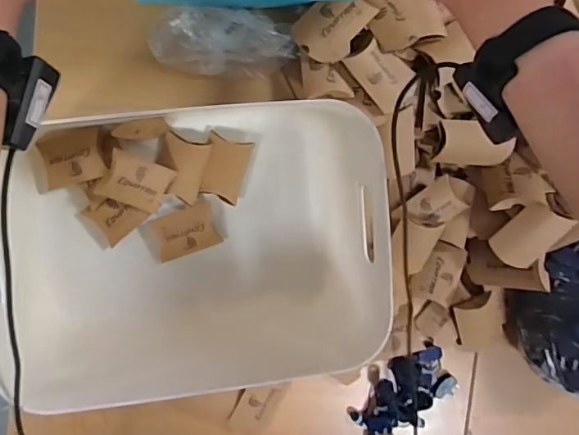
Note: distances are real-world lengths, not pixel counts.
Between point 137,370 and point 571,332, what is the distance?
0.528 m

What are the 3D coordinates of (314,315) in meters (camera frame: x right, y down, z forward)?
(0.024, 0.109, 0.562)

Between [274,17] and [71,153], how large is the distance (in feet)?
0.960

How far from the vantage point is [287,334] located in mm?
556

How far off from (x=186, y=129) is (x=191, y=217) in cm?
10.6

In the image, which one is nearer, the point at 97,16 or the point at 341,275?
the point at 97,16

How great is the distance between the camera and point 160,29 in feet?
1.655

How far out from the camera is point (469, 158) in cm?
61.8

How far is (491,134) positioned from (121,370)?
43.3cm

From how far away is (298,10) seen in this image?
1.806 feet

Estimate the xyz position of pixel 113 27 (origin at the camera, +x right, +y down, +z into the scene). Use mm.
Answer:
(-196, -212, 480)

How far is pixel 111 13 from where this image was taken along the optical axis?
0.474 metres

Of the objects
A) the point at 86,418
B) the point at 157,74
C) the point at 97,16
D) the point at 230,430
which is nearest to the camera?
the point at 97,16

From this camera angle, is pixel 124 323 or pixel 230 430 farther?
pixel 230 430

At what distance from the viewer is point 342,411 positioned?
2.283 feet

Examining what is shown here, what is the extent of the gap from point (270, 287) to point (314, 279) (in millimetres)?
55

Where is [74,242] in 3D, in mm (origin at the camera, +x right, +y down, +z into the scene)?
(-251, 29, 522)

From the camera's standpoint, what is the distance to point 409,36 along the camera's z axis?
0.523m

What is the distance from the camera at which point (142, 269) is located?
55.7 centimetres

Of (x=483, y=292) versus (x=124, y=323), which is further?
(x=483, y=292)

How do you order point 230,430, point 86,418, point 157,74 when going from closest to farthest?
point 157,74, point 86,418, point 230,430

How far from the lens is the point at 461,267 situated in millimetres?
672

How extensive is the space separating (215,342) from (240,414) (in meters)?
0.139
